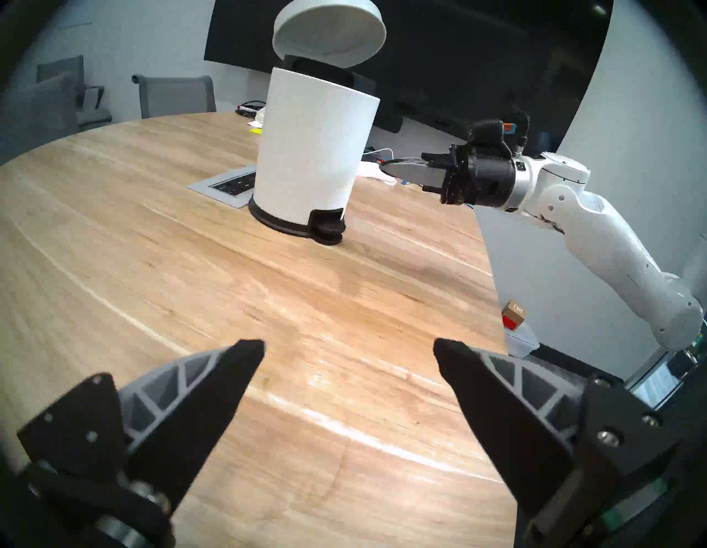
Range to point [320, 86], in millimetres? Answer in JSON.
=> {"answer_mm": 323}
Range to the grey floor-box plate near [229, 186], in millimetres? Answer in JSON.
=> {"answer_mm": 518}
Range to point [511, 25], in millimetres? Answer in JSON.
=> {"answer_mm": 768}
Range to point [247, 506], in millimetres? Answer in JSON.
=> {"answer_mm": 153}
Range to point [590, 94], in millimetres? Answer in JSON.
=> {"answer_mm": 870}
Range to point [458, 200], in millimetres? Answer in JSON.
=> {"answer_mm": 338}
